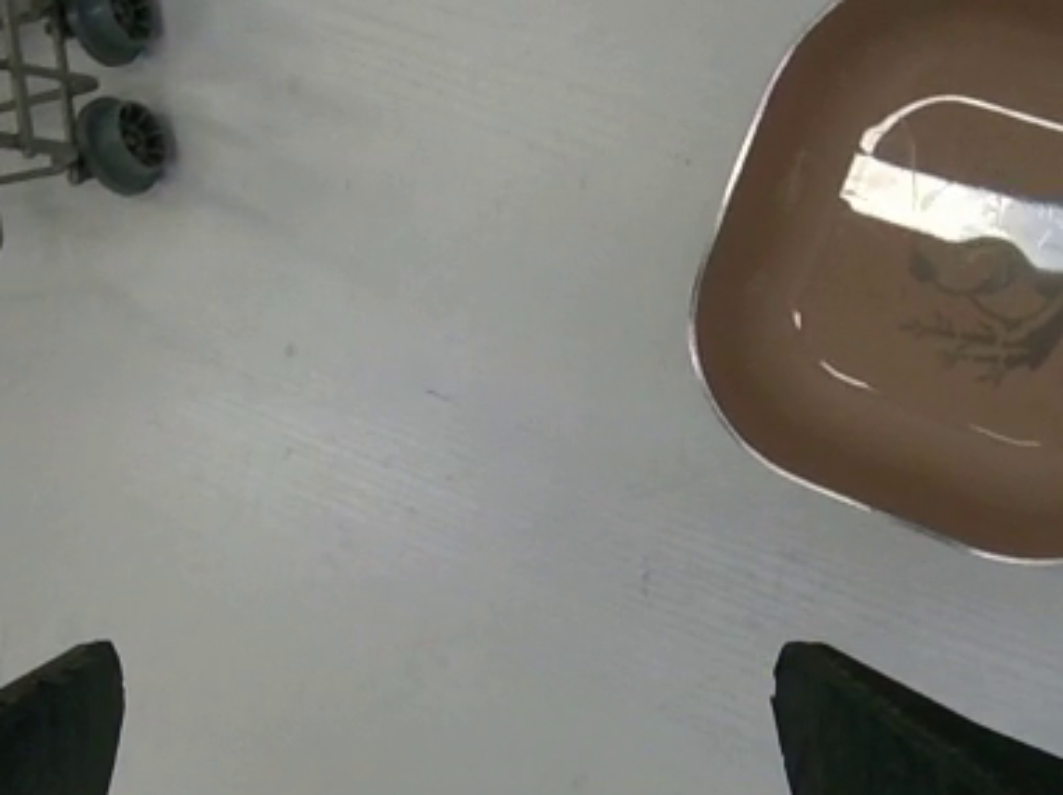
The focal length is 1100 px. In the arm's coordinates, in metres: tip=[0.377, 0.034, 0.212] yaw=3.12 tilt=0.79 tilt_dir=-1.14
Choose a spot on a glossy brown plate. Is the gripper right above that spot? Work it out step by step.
Glossy brown plate: at (1016, 297)
Spot straight below the gripper: (731, 472)
Gap right in the picture ≈ 0.080 m
Gap up in the picture ≈ 0.054 m
Picture right, in the arm's axes = (cos(yaw), sin(yaw)) = (cos(3.12), sin(3.12)) = (-1.000, 0.022)
Picture up, in the arm's axes = (-sin(yaw), cos(yaw)) = (-0.022, -1.000)
Move = gap right × picture right + gap up × picture up = 0.080 × (-1.000, 0.022) + 0.054 × (-0.022, -1.000) = (-0.081, -0.052) m
New position = tip + move = (0.377, 0.034) + (-0.081, -0.052) = (0.296, -0.018) m
Length of the move = √((-0.081)² + (-0.052)²) = 0.096 m
Lined up (within 0.02 m)? 0.096 ≥ 0.02, so no
